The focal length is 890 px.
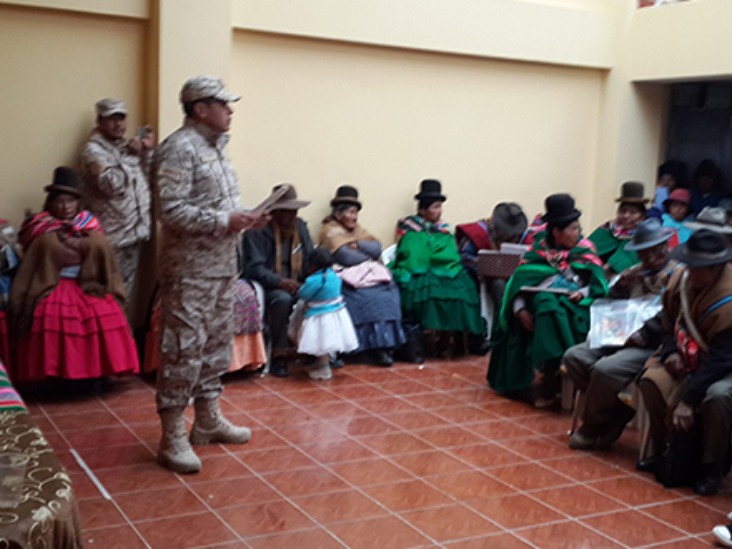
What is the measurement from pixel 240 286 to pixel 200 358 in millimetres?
1817

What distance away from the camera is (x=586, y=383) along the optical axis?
16.6 feet

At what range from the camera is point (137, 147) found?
6.06 m

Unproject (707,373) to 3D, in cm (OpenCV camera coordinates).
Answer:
(159, 46, 417)

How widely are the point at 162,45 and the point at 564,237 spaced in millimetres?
3000

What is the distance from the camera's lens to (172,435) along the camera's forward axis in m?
4.31

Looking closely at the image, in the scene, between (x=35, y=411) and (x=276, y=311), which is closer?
(x=35, y=411)

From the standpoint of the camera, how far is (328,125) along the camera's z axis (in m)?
7.08

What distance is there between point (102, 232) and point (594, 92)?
4.80 metres

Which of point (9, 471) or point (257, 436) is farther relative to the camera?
point (257, 436)

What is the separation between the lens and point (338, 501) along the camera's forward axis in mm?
4020

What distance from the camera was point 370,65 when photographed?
7216mm

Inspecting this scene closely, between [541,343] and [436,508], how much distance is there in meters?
1.84

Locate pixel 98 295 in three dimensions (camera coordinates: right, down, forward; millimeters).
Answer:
(-1666, 130, 5586)

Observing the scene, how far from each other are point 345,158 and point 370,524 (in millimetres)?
3958

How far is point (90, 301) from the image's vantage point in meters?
5.54

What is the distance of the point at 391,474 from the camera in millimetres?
4402

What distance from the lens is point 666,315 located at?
15.0 ft

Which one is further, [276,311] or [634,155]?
[634,155]

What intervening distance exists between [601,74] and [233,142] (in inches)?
144

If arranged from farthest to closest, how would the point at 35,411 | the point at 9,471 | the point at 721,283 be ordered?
the point at 35,411
the point at 721,283
the point at 9,471

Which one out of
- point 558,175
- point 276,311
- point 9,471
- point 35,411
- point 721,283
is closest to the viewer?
point 9,471

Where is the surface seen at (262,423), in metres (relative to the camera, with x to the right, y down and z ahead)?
(-0.60, 0.86, 5.17)
